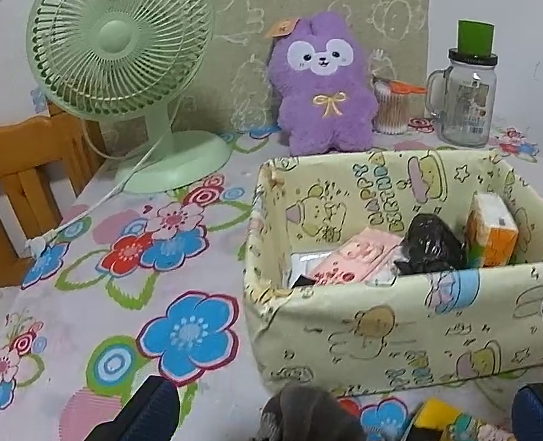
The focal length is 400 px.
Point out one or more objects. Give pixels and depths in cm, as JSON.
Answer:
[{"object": "purple plush", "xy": [326, 89], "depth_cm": 51.3}, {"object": "green fan", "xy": [120, 37], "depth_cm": 36.7}, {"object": "pale yellow fabric box", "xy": [404, 338], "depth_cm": 19.2}, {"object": "pink packet", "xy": [352, 260], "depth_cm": 28.9}, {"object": "grey drawstring pouch", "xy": [306, 433], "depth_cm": 18.0}, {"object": "orange-white tissue pack", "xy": [492, 230], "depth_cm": 23.6}]

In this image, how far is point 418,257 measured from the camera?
279 mm

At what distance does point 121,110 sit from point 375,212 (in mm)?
313

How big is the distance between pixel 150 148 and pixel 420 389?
463 mm

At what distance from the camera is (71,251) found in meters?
0.424

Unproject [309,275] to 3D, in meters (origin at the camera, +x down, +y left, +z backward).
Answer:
(0.040, -0.027, -0.291)

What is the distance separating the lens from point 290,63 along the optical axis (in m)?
0.527

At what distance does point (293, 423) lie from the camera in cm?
18.4

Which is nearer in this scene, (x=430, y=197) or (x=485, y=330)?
(x=485, y=330)

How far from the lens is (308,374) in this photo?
0.687ft

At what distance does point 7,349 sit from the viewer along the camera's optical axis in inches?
11.95

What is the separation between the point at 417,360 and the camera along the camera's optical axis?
0.205 m

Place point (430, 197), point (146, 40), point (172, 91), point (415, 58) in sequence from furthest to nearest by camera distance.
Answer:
point (415, 58) → point (172, 91) → point (146, 40) → point (430, 197)

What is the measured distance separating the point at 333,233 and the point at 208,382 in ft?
0.513

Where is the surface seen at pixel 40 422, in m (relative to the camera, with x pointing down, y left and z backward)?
(0.142, 0.182, -0.240)

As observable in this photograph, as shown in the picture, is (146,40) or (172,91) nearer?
(146,40)

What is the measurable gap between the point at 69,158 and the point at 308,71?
1.380ft

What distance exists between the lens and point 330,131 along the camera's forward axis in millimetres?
523
